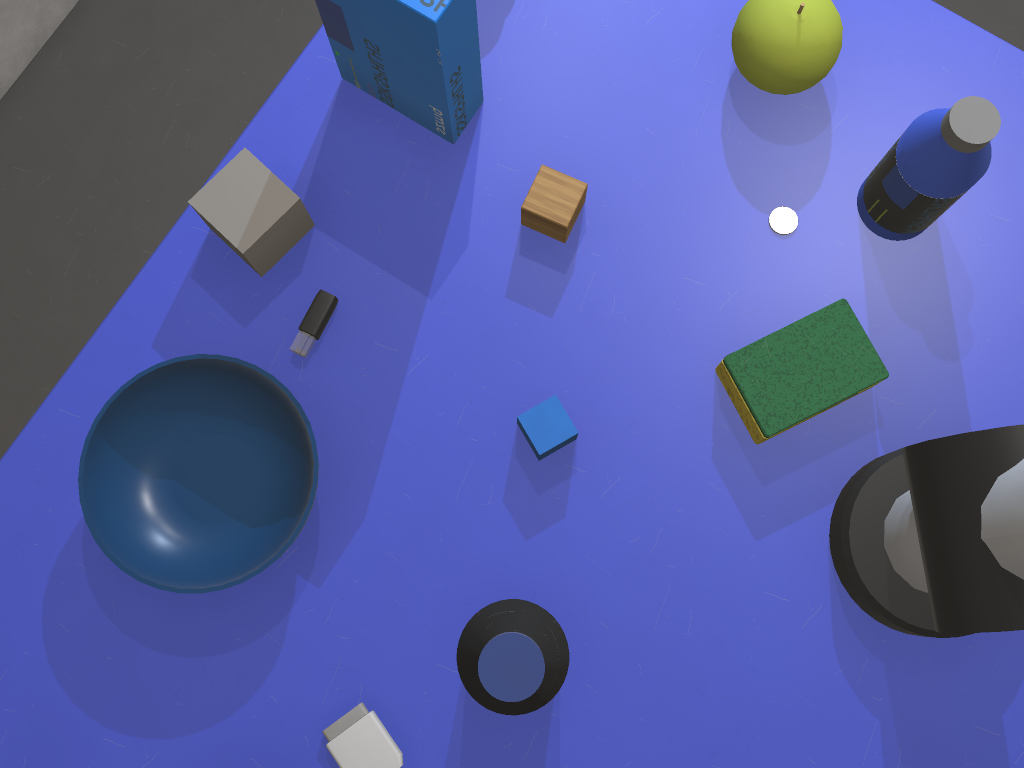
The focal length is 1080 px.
Depth reading at the bowl at (198, 473)? Answer: Roughly 73.0 cm.
For a 3 cm opening, is the sponge at (801, 371) narrow enough? Reply YES or NO. Answer: NO
how wide is the bowl at (198, 473), more than 10 cm? Reply YES or NO. Answer: YES
The cube at (252, 212) is how far from the sponge at (801, 371)? Answer: About 37.5 cm, straight-line.
Across, is the cube at (252, 212) bigger than 10 cm? Reply YES or NO. Answer: NO
Tell me the distance from the camera to the cube at (252, 212). Answer: 71.4 cm or so.
how far away is the plug at (362, 741) from the camera in this shot Answer: It's roughly 68.8 cm from the lens.
